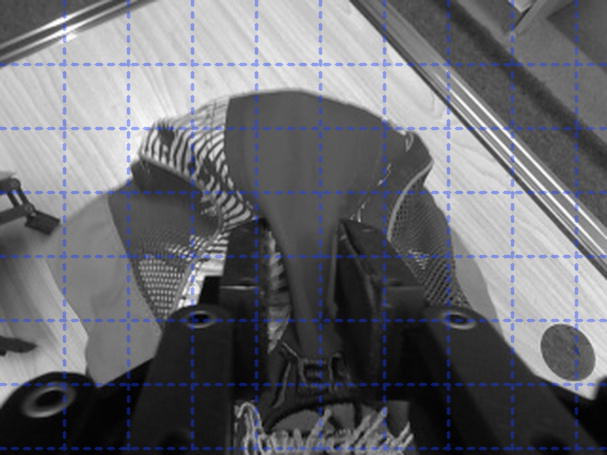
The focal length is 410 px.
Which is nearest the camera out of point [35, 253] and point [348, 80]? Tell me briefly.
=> Point [35, 253] is in front.
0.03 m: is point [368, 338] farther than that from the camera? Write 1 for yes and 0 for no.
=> 1
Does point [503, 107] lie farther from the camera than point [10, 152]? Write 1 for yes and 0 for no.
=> 1
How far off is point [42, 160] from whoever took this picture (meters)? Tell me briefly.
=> I'd say 0.379 m.
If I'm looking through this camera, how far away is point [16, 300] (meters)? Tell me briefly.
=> I'd say 0.334 m.
